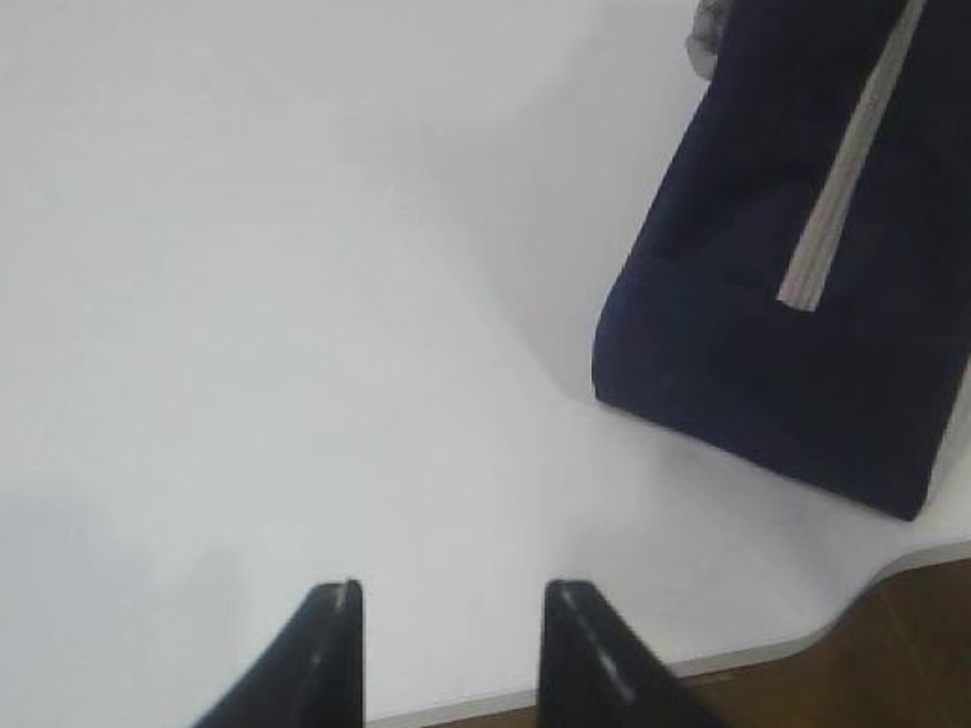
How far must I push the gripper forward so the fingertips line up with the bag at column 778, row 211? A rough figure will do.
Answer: 20cm
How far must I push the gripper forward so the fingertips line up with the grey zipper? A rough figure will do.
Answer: 20cm
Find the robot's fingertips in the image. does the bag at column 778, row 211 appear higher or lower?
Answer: Higher
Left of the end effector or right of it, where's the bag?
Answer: Right
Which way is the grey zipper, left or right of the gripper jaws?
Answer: Right
